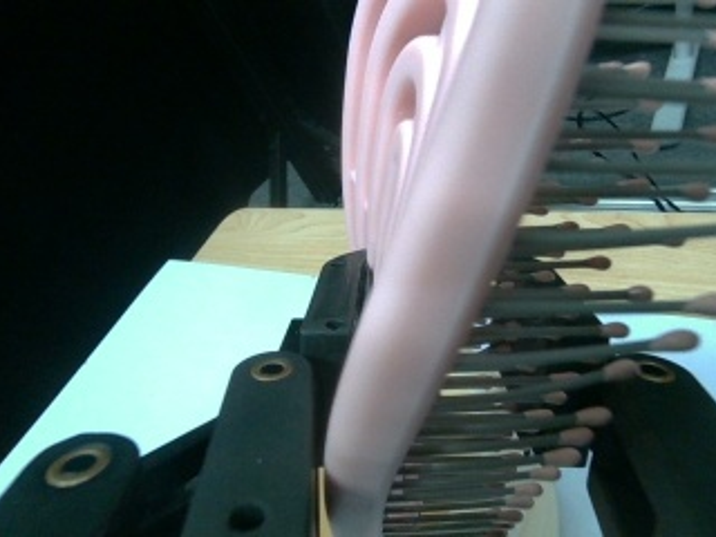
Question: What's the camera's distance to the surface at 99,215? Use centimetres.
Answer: 100.0 centimetres

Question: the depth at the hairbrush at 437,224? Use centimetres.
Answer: 4.6 centimetres

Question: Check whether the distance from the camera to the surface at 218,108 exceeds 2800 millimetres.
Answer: nope

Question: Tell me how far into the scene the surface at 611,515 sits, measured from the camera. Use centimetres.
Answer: 6.4 centimetres

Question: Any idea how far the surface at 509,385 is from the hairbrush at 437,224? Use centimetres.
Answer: 3.3 centimetres

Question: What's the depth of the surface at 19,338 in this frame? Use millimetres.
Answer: 880 millimetres

